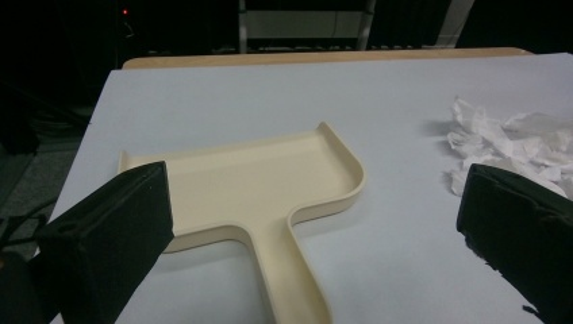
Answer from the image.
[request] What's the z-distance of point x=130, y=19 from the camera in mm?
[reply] 1640 mm
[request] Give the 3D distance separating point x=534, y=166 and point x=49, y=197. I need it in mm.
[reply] 1322 mm
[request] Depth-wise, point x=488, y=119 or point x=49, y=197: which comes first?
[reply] point x=488, y=119
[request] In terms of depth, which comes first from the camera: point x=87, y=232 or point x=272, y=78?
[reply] point x=87, y=232
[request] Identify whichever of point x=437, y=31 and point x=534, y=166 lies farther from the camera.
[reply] point x=437, y=31
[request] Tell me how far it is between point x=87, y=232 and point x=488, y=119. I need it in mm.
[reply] 391 mm
